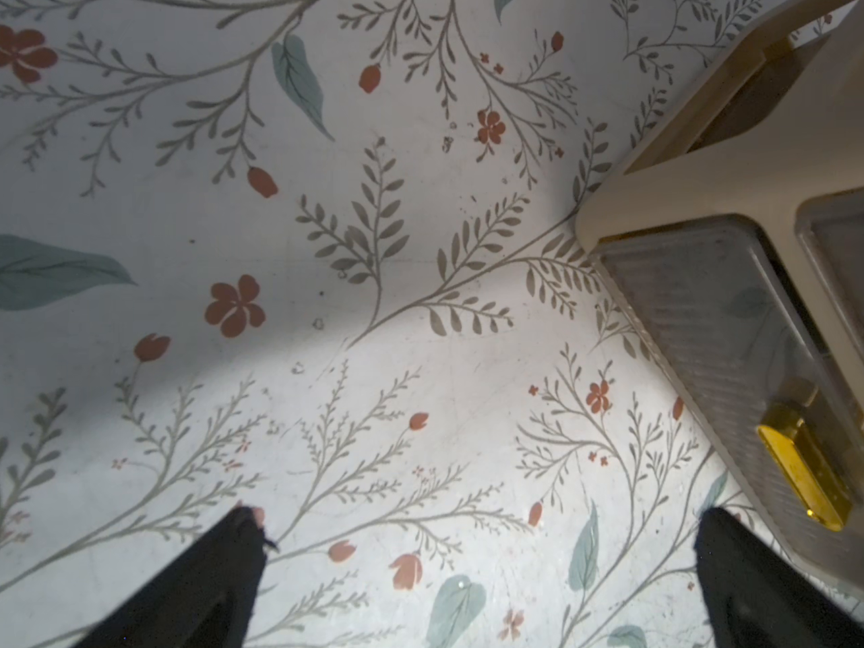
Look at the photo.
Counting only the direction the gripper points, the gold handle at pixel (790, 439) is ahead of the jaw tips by 45 mm.
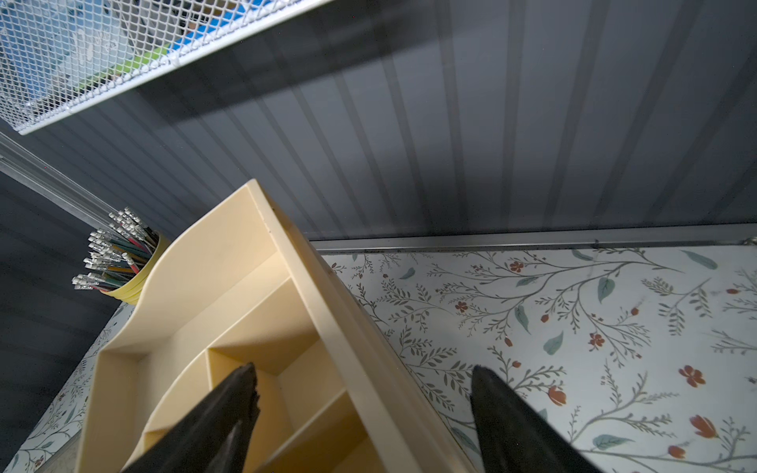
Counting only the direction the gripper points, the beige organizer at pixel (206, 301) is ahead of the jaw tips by 98 mm.
